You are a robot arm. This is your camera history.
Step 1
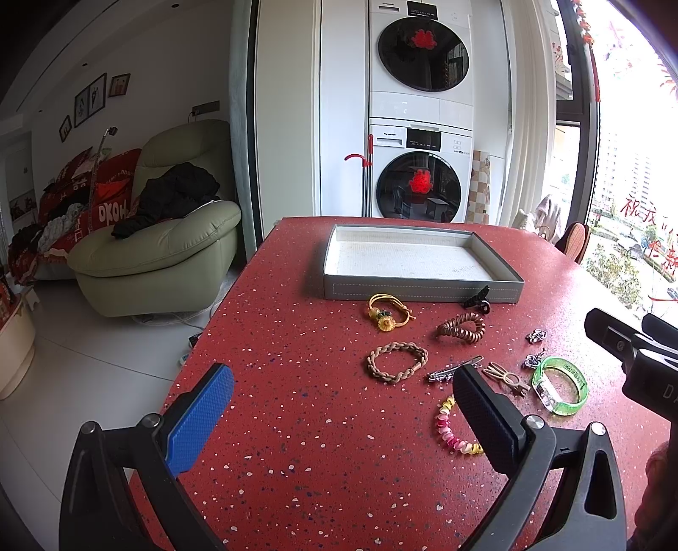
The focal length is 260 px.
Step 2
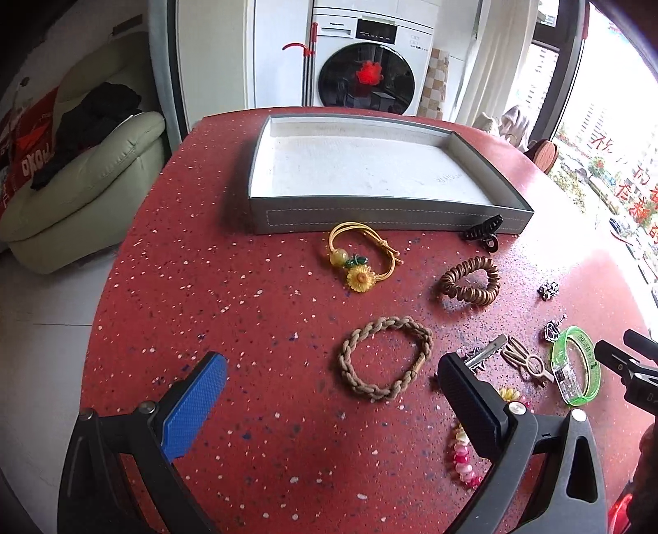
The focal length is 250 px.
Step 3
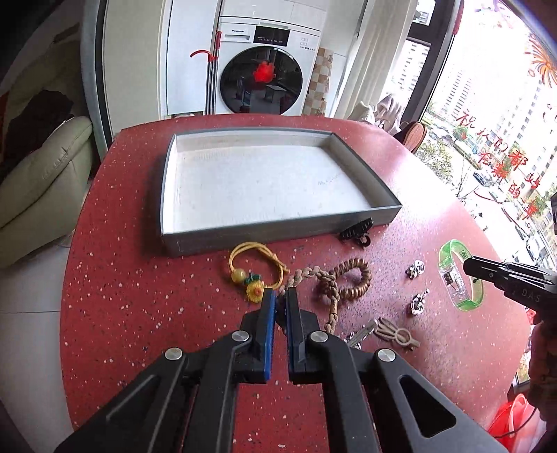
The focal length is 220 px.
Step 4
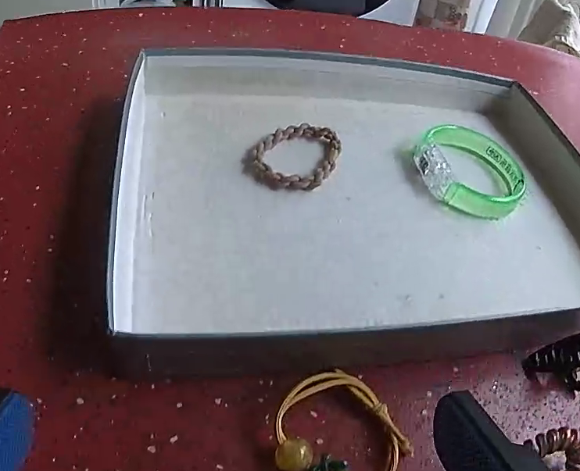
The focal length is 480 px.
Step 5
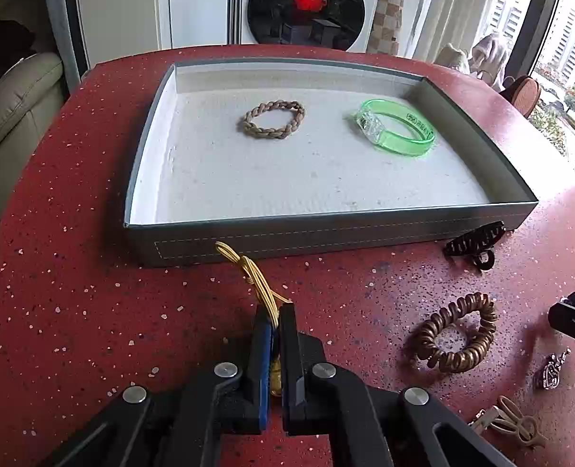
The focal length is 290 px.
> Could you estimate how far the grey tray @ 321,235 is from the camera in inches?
5.9 inches
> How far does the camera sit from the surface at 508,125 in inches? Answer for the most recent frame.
13.8 inches
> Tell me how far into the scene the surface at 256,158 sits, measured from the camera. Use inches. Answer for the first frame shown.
40.2 inches
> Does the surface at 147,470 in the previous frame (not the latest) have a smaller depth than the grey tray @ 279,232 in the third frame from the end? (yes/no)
Yes
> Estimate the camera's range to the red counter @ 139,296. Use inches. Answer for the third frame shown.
6.3 inches
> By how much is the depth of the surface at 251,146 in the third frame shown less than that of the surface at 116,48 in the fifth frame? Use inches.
12.9 inches
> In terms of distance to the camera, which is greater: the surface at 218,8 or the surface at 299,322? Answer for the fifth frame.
The surface at 218,8
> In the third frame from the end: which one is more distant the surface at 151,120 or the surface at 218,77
The surface at 218,77
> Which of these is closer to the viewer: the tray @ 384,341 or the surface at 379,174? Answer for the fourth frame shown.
The tray @ 384,341
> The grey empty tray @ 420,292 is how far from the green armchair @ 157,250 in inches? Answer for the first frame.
39.2 inches
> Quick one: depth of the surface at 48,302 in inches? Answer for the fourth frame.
7.7 inches
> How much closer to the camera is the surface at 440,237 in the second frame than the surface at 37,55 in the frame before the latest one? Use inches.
5.1 inches
